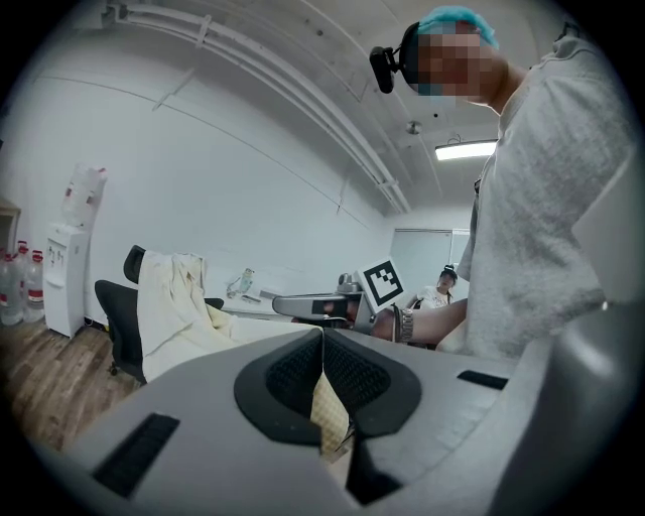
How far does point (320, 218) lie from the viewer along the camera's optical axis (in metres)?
2.013

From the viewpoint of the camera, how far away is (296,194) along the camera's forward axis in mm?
1740

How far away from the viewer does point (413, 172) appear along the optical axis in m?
2.663

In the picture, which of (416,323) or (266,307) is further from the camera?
(266,307)

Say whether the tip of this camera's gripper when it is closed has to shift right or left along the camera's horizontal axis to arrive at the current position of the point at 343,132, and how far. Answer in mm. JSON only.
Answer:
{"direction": "right", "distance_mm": 262}

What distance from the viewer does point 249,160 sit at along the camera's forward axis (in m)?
1.334

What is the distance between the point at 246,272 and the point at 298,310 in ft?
4.227

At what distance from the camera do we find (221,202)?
1.232 m

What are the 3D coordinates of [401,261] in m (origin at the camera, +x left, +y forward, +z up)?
(-1.487, 2.601, -0.119)

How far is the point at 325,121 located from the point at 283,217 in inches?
47.84

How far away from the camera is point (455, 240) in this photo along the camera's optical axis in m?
2.082

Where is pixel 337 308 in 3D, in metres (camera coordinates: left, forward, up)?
(-0.023, 0.209, -0.077)

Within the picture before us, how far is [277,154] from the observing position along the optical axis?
1.518 metres

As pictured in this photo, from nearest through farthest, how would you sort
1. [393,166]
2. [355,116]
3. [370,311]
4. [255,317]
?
[370,311]
[255,317]
[355,116]
[393,166]

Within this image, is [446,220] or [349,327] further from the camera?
[446,220]

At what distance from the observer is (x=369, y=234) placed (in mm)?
2791

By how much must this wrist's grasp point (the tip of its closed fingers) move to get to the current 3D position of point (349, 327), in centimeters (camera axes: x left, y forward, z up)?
(-3.4, 10.0, -5.3)

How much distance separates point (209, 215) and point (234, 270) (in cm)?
57.7

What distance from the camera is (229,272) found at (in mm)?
1349

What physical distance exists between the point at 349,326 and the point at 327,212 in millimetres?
1995

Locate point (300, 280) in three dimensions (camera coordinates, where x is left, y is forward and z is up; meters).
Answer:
(0.251, 1.900, -0.325)

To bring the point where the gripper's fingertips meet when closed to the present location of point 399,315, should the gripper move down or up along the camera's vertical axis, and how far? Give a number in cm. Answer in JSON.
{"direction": "down", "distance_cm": 4.6}

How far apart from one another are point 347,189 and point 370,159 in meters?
0.587

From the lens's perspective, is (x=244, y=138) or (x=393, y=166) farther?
(x=393, y=166)

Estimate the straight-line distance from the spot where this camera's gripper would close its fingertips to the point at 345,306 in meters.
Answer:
0.106

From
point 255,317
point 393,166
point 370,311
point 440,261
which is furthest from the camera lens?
point 393,166

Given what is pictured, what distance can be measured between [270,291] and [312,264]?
0.767 metres
